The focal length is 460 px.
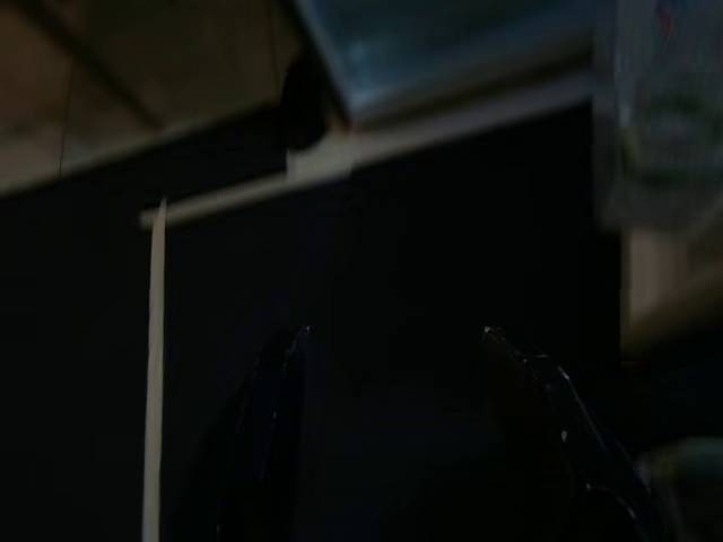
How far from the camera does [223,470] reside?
6.6cm

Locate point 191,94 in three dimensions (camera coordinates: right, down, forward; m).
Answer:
(-0.318, -0.321, 0.836)

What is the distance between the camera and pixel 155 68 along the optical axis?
2.665 ft

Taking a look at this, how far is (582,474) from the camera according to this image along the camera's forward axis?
6.7 cm

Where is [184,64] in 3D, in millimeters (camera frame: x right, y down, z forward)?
(-325, -369, 823)

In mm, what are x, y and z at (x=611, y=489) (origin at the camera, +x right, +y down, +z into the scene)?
(34, 31, 64)

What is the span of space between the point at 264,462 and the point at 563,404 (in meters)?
0.05

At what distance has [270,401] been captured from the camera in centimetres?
7.7

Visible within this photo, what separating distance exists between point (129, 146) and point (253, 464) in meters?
0.90

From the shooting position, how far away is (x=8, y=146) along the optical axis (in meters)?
0.93

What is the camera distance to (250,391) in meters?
0.08

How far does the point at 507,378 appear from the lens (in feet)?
0.30

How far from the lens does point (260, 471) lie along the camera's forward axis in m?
0.07

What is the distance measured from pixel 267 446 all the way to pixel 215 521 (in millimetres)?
13

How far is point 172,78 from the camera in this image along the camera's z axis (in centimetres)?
83.2
